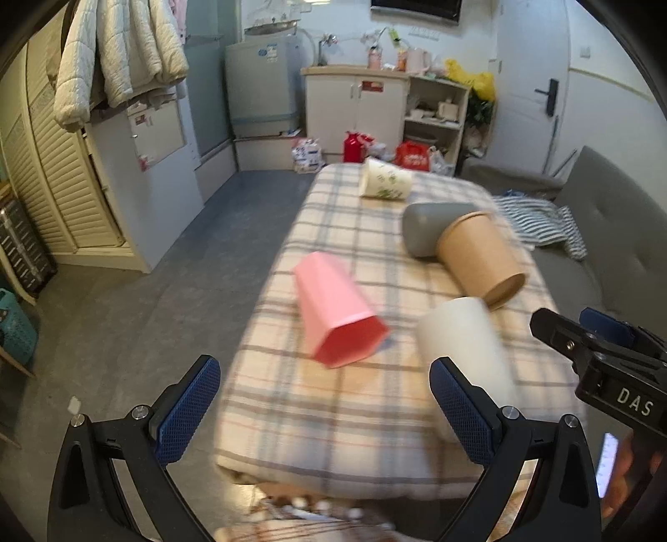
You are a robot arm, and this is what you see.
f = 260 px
Q: Would carrying the grey cup at (425, 221) to the plaid cloth at (350, 431) move it farther from the camera or closer to the camera?
A: closer
Q: The grey cup at (425, 221) is fixed in place. Closer to the camera or farther from it: which way does the pink cup at (344, 330) have to go to reach it?
A: farther
Q: Hey, in this wrist-cam shot, is the grey cup at (425, 221) down or up from the pink cup at (344, 330)?
A: up
Q: Which vertical direction in the image is the pink cup at (344, 330) from the plaid cloth at (350, 431)? Answer up or down.
A: up
